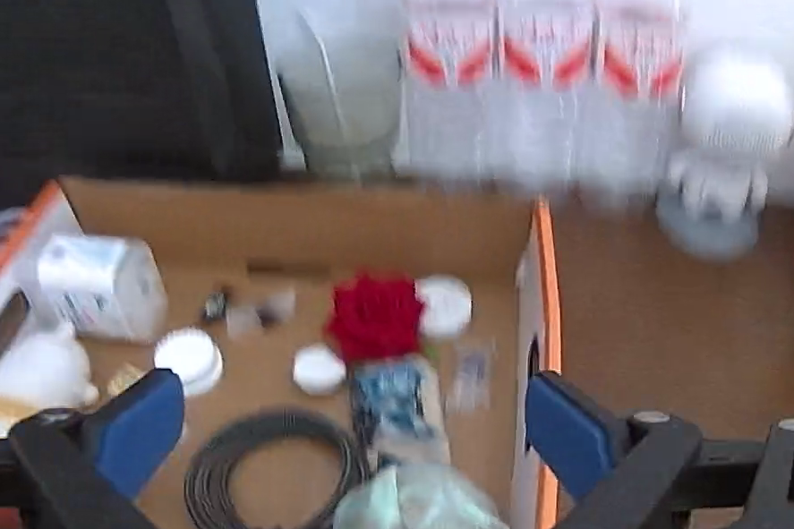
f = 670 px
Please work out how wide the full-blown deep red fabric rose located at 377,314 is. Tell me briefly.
Close to 5.1 centimeters.
